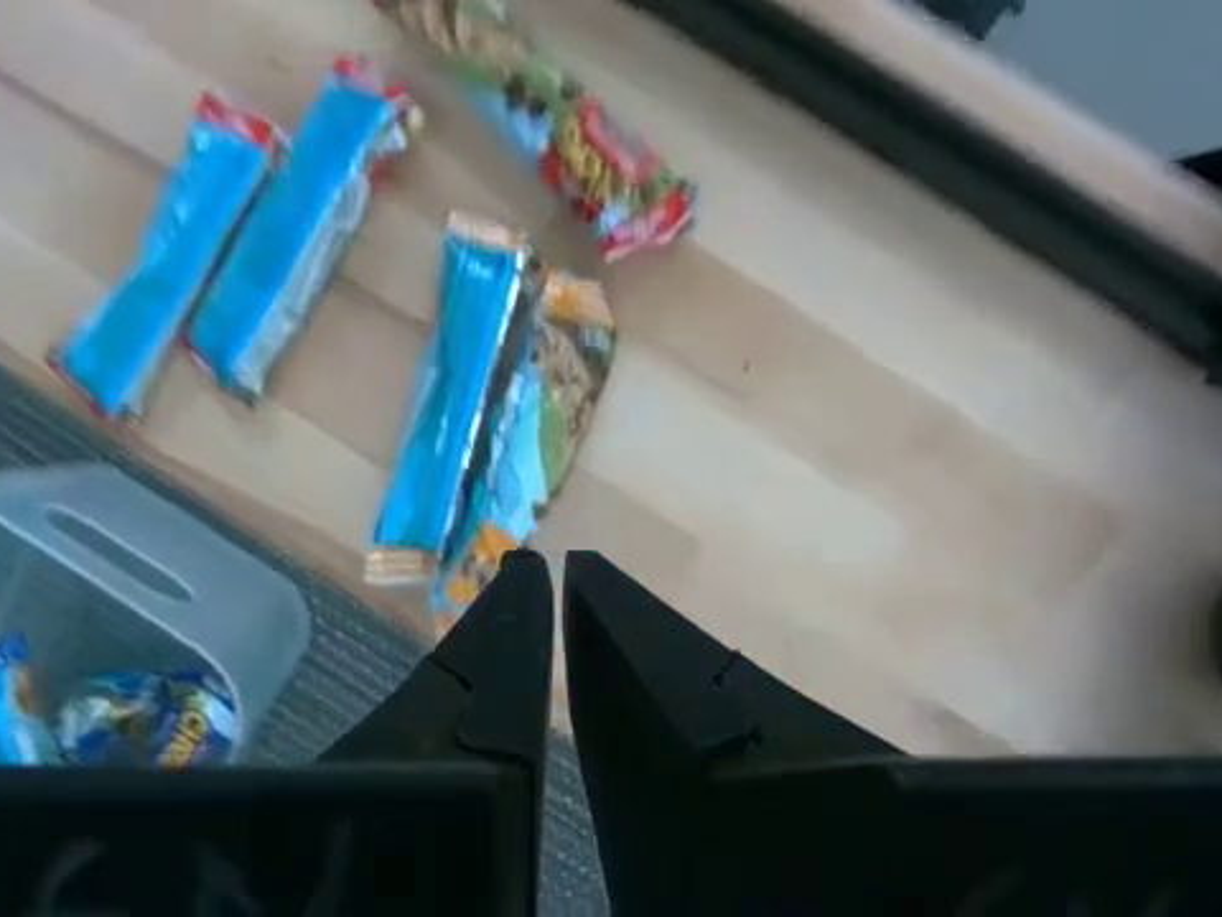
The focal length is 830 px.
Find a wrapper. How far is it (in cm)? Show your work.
Location: (108, 355)
Endpoints: (86, 398), (241, 112)
Apparent size = sqrt((241 - 86)^2 + (398 - 112)^2) = 325 px
Physical size: about 12.3 cm
Distance from the camera = focal length * physical size / apparent size = 830 * 12.3 / 325 = 31.4 cm
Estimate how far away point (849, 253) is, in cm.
27.7
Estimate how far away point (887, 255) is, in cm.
27.6
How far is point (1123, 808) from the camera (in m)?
0.035
